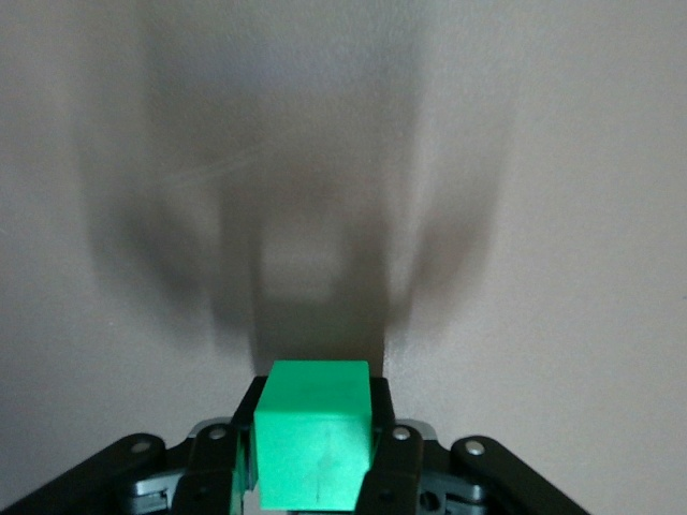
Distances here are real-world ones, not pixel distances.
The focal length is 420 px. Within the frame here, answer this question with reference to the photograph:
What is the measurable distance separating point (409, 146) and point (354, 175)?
2.1cm

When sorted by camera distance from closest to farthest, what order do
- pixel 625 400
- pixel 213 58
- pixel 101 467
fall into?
pixel 101 467 → pixel 213 58 → pixel 625 400

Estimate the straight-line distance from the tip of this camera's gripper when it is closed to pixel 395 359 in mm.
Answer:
38

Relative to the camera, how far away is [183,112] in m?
0.141

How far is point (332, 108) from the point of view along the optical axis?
140 mm

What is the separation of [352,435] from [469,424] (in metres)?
0.081

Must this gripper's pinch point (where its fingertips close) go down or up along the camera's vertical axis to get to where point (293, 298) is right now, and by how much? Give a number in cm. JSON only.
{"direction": "up", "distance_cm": 4.8}

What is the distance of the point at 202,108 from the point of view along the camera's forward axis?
14.1cm

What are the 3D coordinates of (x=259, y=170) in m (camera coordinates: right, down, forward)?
(-0.031, -0.033, 0.147)

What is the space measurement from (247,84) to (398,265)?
0.083 metres

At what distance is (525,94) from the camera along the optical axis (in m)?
0.137

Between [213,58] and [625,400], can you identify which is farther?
[625,400]

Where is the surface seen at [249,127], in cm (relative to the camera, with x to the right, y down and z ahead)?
(-3.3, -4.6, 14.3)

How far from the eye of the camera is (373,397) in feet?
0.466

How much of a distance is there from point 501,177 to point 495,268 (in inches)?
1.34

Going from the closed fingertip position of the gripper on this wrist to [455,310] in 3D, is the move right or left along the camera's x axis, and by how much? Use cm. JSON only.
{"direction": "right", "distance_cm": 5.3}

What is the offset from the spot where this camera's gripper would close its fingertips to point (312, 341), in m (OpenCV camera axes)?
(-0.003, -0.030, 0.004)

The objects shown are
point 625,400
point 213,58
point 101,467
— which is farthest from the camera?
point 625,400

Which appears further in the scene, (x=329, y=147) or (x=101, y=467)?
(x=329, y=147)

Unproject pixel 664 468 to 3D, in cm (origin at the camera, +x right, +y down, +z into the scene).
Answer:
(14.0, 9.1, 18.2)

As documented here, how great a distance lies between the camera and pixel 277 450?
12.0cm

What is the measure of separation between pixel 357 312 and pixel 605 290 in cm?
9.5

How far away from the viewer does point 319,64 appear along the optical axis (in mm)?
136

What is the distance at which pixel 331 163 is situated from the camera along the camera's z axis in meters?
0.146

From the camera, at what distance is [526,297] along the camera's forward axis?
16.0 centimetres

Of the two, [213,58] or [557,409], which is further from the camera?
[557,409]

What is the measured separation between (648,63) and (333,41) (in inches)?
3.99
